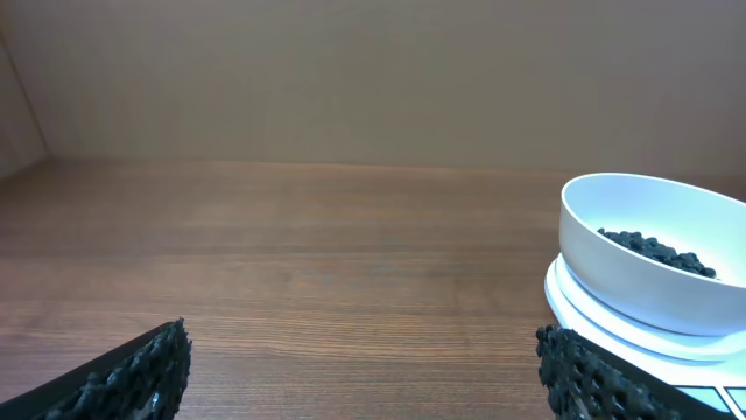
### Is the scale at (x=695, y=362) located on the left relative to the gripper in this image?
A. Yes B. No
B. No

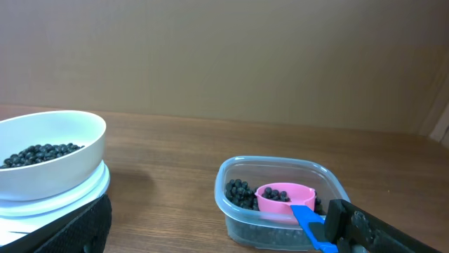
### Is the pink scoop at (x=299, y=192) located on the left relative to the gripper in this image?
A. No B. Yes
A. No

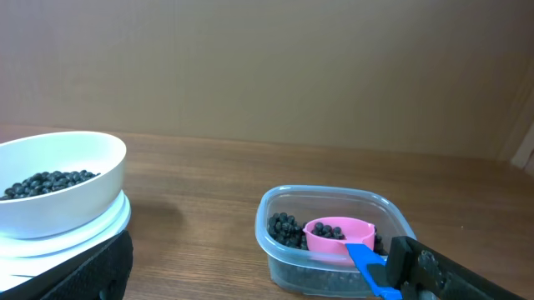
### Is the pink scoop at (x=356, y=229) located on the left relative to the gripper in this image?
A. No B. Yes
A. No

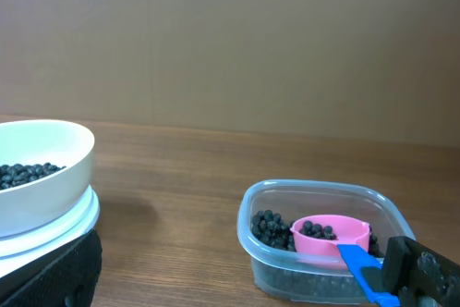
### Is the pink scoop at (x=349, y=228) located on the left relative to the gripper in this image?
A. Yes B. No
B. No

